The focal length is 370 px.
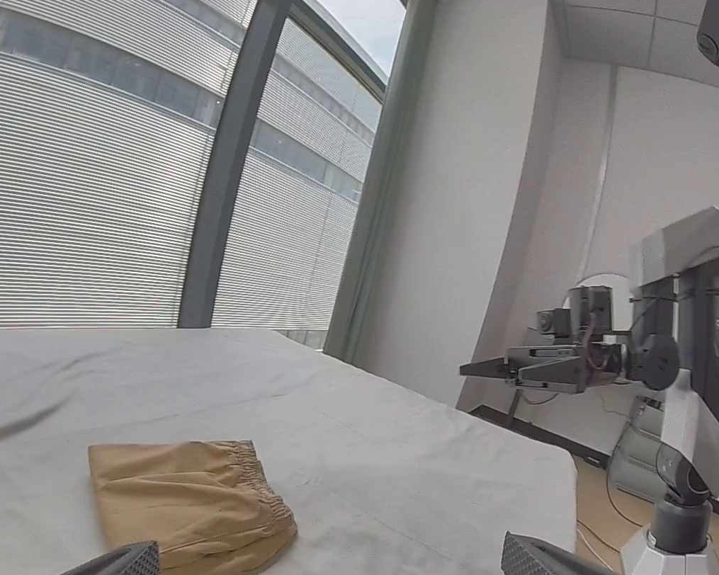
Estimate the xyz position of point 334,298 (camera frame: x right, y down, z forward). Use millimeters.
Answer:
(-150, 64, 2235)

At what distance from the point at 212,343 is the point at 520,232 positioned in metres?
1.953

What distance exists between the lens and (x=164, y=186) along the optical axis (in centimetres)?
134.6

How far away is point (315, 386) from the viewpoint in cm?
107.3

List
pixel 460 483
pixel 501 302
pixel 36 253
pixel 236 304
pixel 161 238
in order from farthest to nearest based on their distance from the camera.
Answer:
pixel 501 302
pixel 236 304
pixel 161 238
pixel 36 253
pixel 460 483

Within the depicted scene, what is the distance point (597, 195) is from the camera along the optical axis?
96.17 inches

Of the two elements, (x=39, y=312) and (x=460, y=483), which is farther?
(x=39, y=312)

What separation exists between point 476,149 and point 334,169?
0.860 meters

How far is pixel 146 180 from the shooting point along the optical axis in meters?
1.272

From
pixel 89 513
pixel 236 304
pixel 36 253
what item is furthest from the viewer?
pixel 236 304

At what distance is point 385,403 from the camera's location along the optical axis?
3.636ft

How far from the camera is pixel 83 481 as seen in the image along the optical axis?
0.369m

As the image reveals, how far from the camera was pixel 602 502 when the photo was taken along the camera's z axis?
1.701 meters

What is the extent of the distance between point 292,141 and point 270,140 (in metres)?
0.143

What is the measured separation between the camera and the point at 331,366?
1374 millimetres

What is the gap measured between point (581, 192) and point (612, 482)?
6.598 feet

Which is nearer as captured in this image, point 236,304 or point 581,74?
point 236,304

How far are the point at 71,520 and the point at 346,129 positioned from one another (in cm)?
224.2

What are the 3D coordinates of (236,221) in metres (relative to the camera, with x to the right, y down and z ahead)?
(-0.548, -0.309, 1.624)

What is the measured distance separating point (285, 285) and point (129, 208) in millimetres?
905

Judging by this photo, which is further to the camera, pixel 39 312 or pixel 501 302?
pixel 501 302

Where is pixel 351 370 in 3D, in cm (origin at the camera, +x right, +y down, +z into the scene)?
(-2.9, 32.6, 142.0)

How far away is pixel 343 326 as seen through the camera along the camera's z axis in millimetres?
2237
